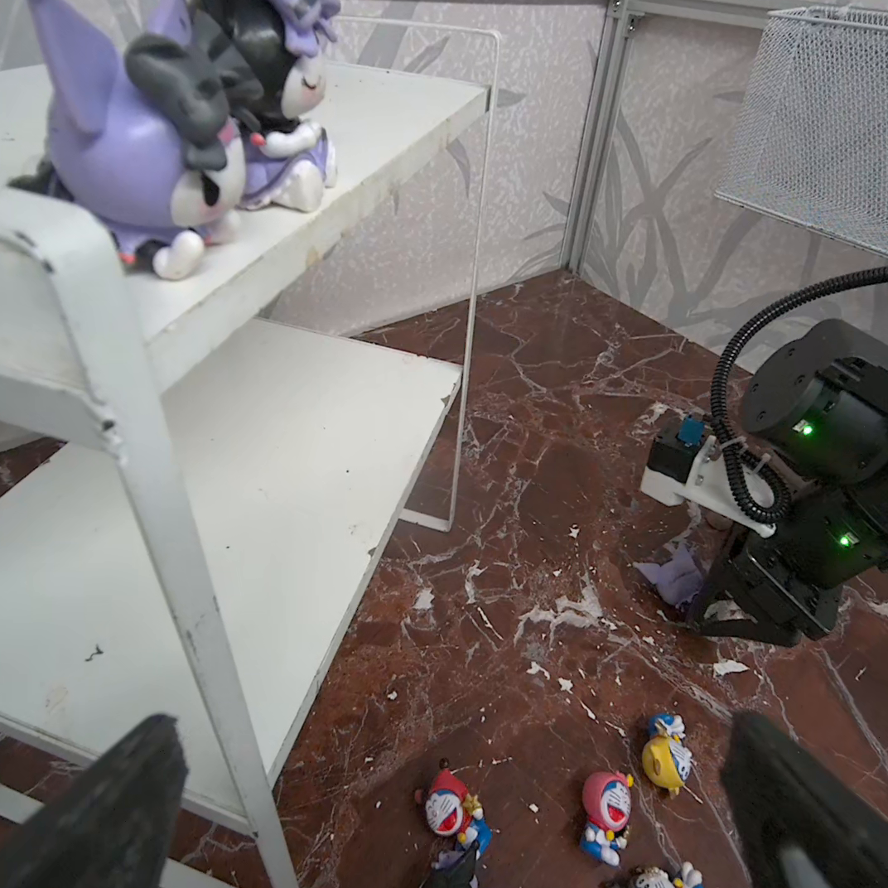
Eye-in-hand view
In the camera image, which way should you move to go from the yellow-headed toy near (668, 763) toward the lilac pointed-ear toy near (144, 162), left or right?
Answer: left
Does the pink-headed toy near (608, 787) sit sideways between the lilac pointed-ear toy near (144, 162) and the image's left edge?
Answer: no
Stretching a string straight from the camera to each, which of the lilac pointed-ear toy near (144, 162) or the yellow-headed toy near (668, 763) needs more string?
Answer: the yellow-headed toy
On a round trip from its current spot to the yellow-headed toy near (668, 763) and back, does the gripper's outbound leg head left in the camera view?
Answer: no
